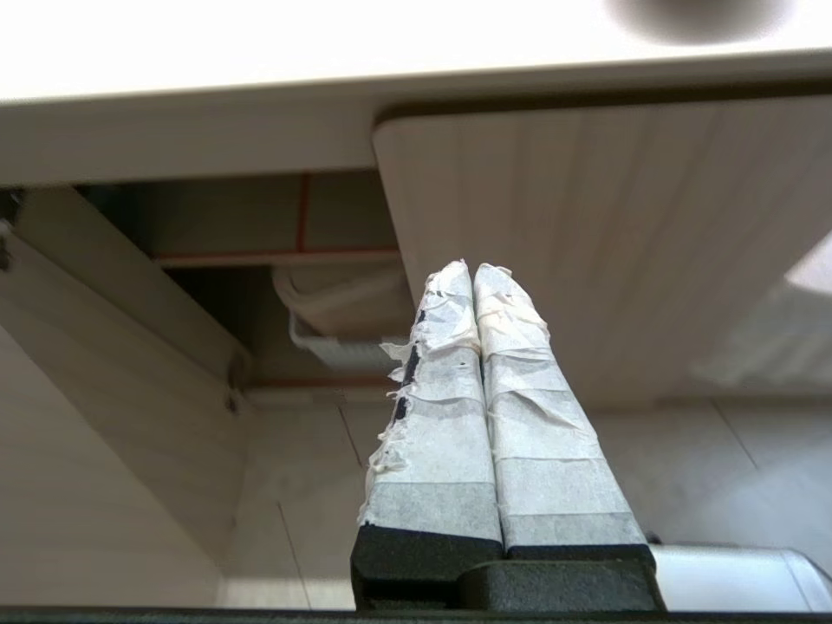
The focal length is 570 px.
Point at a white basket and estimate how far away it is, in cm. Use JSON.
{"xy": [348, 356], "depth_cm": 106.6}
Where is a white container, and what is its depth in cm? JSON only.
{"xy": [348, 297], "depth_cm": 90.5}
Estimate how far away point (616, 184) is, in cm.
45.9
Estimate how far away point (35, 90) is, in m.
0.376
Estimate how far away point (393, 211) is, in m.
0.490
